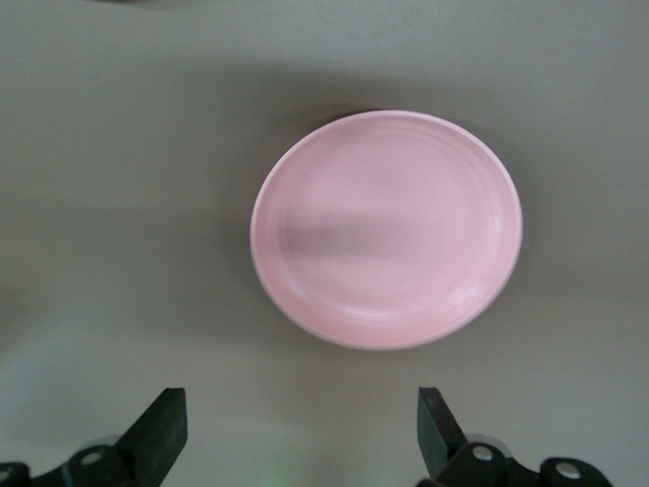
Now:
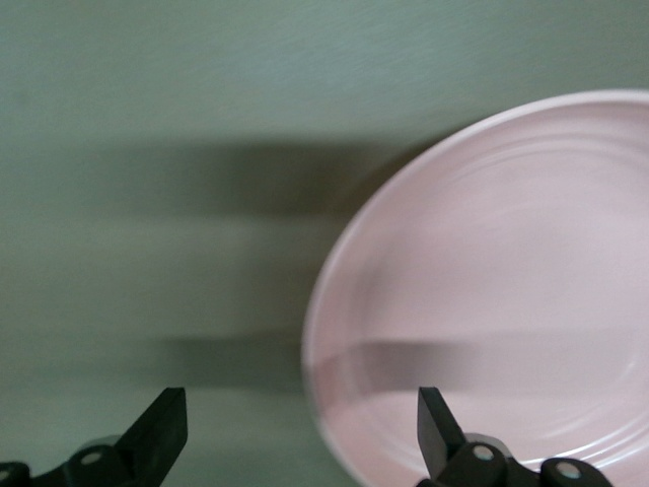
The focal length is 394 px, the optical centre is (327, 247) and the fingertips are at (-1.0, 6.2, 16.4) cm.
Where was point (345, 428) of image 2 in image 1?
[269, 268]
